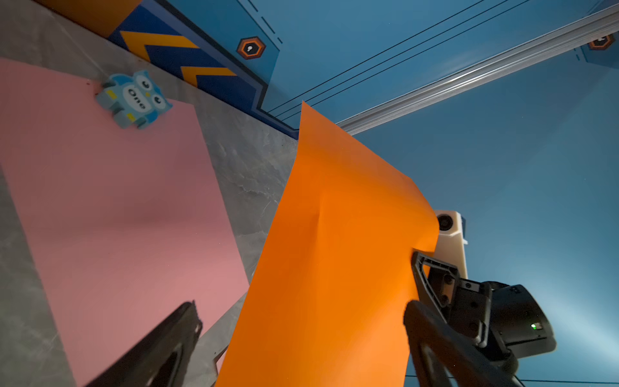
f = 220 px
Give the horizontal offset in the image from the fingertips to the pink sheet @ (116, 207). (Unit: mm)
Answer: 190 mm to the left, roughly.
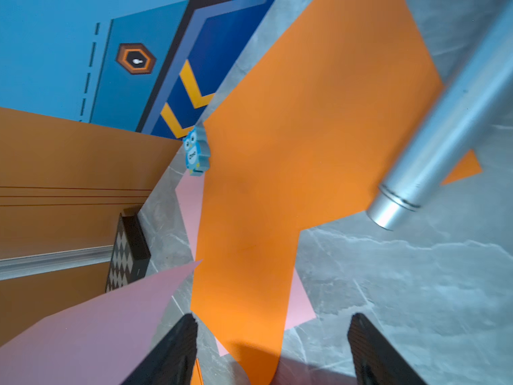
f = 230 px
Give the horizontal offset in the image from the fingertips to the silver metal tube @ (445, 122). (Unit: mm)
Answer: 105 mm to the right, roughly.
